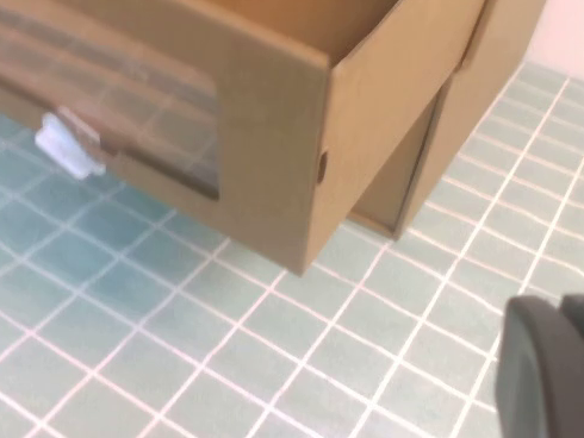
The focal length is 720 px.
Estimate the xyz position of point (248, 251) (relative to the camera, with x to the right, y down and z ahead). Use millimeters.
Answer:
(-31, 23, 507)

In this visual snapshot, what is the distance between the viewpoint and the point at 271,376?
1.423 feet

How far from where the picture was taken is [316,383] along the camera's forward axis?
0.435 m

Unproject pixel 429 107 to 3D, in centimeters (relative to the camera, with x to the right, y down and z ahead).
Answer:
(8.6, -7.0, 45.1)

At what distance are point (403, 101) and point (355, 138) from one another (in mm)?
60

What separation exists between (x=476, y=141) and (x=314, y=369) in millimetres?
307

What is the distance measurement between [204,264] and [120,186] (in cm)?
10.0

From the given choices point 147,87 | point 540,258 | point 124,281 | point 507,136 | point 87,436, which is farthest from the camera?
point 507,136

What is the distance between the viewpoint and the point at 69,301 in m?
0.453

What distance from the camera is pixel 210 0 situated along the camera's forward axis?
0.459 metres

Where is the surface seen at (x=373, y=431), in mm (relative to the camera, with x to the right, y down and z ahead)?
(47, 122, 417)

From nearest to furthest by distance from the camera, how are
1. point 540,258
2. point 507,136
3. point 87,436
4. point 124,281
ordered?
point 87,436 < point 124,281 < point 540,258 < point 507,136

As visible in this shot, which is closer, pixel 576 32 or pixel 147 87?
pixel 147 87

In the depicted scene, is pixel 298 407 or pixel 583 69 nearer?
pixel 298 407

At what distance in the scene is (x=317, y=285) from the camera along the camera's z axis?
49.4 centimetres

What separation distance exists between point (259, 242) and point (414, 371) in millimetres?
175

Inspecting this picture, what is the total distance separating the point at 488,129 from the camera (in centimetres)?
66.9

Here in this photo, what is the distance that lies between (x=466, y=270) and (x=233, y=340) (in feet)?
0.606

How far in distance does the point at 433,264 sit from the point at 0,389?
0.978ft

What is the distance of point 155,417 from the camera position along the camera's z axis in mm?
403

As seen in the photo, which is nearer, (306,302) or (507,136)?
(306,302)

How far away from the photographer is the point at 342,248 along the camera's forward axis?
1.719 ft

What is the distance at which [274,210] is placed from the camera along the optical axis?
303mm
